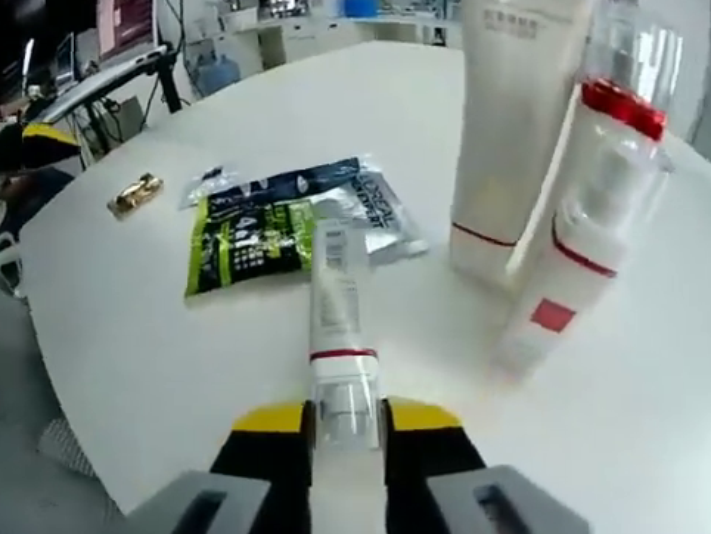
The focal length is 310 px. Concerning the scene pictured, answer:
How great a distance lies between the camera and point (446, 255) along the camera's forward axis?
0.630 ft

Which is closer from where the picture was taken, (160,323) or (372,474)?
(372,474)

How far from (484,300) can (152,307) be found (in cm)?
20.8

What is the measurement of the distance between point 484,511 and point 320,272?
0.125 meters

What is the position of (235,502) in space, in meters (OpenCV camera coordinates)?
(-0.025, 0.051, 0.048)

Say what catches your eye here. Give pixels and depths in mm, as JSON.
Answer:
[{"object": "tall white tube", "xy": [515, 87], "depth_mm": 97}, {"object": "white spray bottle", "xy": [586, 220], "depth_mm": 74}, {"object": "white table", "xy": [176, 353], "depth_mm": 150}, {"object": "small white tube", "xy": [332, 309], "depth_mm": 139}]

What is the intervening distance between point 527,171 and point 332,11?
2977mm

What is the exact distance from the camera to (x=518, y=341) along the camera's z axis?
0.118 meters

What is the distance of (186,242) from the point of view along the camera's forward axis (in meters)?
0.211

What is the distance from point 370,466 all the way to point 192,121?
501mm

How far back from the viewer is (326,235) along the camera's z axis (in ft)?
0.531

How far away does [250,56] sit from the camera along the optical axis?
2851 millimetres

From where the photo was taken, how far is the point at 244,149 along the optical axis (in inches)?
12.08

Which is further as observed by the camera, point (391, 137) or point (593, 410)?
point (391, 137)

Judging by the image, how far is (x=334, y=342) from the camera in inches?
5.06

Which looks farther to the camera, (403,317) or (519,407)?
(403,317)

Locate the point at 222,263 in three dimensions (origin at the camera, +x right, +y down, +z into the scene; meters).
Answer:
(-0.087, -0.002, 0.190)

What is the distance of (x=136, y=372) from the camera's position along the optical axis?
14.0 cm
